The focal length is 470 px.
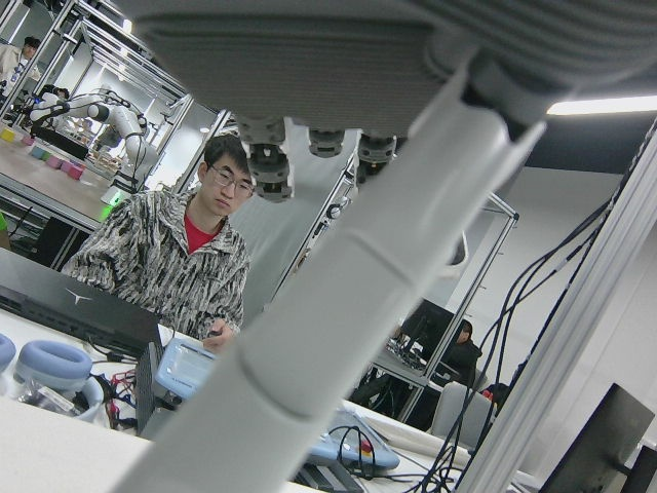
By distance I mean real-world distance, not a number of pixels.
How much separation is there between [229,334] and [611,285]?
32.85 inches

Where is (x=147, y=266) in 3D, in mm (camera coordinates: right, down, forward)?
(-534, 65, 1388)

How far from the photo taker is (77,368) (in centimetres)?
65.0

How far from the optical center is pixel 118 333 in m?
0.903

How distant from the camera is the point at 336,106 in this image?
0.328ft

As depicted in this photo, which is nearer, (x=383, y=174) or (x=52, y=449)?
(x=383, y=174)

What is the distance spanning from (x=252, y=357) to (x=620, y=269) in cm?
78.5

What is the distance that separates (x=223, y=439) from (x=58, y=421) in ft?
1.608

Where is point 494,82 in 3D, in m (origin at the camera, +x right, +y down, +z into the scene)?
(0.024, -0.024, 0.071)

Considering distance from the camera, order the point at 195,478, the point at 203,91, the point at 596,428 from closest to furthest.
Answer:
the point at 195,478
the point at 203,91
the point at 596,428

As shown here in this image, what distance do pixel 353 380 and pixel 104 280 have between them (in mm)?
1426

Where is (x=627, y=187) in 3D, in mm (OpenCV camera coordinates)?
(454, -87, 722)

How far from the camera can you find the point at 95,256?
132.8 centimetres

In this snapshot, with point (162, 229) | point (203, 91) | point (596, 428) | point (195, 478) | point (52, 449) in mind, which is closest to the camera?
point (195, 478)

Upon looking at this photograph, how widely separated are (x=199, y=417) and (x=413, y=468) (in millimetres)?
1243

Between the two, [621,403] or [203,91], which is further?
[621,403]

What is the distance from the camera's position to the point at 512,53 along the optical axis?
67 mm

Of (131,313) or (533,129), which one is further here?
(131,313)

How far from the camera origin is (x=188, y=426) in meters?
0.064

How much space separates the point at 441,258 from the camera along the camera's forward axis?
0.069 metres

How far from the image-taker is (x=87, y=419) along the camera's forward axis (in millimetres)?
576

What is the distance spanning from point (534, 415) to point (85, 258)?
3.878ft

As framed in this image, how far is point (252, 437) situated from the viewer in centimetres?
6.1
